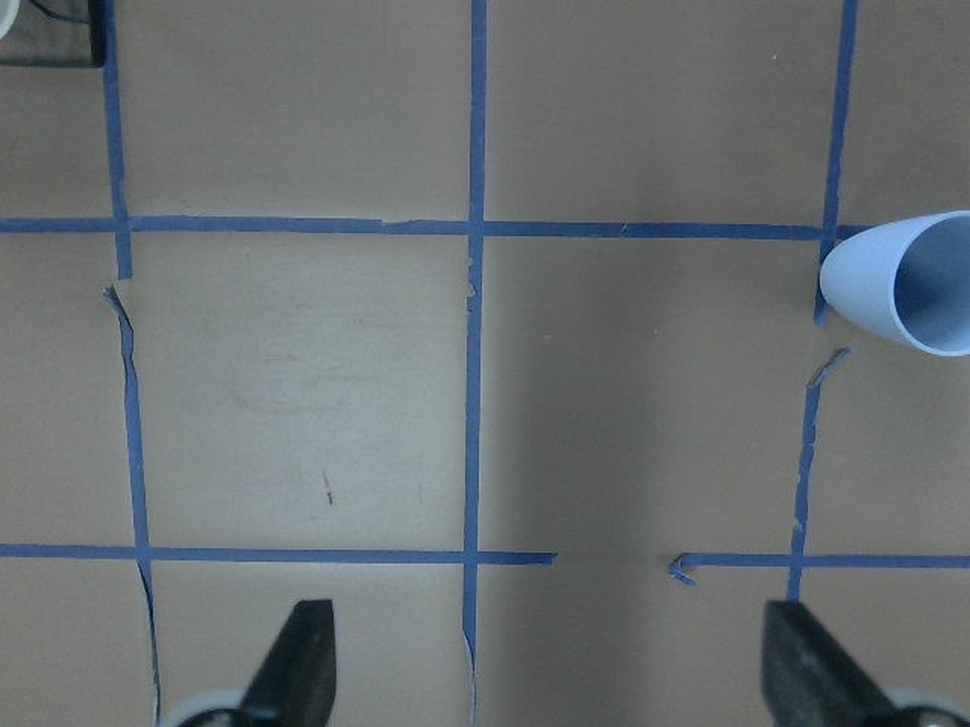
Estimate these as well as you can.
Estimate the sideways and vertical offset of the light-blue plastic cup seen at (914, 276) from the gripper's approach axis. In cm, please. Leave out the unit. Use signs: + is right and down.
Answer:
26.9, -8.2
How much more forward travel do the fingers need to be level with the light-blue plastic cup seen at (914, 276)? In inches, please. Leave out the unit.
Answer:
12.6
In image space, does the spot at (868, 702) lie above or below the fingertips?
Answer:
below
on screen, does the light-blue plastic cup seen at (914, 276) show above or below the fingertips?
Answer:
above
